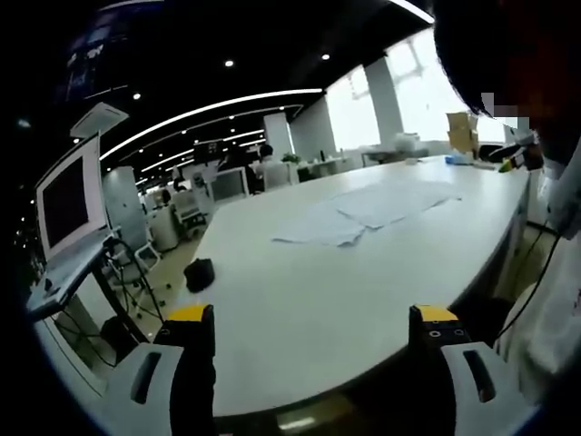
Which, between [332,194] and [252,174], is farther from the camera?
[252,174]

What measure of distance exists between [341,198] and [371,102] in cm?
345.9

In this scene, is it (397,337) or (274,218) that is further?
(274,218)

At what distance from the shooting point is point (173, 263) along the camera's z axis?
2306 mm

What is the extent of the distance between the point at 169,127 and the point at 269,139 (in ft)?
10.507

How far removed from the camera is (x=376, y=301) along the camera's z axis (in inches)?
8.11

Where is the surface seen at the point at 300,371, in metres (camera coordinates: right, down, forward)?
(-0.008, 0.142, 0.136)

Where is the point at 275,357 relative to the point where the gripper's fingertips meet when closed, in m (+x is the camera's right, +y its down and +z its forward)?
(-0.031, 0.091, 0.031)

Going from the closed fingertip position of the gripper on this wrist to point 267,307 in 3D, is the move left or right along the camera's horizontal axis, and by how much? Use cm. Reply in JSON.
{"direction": "left", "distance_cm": 5.2}

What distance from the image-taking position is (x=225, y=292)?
0.901ft

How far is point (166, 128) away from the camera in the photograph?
3.827 meters

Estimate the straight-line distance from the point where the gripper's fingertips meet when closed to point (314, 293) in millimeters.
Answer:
131

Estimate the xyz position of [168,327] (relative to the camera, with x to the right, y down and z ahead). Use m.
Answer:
(-0.077, 0.060, 0.071)

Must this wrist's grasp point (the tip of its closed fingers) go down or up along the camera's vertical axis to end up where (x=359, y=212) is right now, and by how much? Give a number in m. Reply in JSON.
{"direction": "up", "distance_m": 0.068}

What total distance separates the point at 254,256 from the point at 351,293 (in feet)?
0.749

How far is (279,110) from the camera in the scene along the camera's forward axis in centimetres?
555.4

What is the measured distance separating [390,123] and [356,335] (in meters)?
3.540

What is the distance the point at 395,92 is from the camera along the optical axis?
8.038ft

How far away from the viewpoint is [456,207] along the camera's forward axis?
0.393 m

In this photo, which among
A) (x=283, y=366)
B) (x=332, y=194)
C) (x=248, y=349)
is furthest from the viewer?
(x=332, y=194)

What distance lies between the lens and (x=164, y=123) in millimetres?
2913

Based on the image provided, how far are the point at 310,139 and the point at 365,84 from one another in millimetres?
3160

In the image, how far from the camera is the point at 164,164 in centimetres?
508.1

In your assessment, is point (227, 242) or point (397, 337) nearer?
point (397, 337)

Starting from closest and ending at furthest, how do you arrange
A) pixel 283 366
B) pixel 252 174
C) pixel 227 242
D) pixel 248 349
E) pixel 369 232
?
pixel 283 366
pixel 248 349
pixel 369 232
pixel 227 242
pixel 252 174

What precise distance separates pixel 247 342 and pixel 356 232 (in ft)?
0.994

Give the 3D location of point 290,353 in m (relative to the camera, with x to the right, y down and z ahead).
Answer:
(-0.018, 0.137, 0.158)
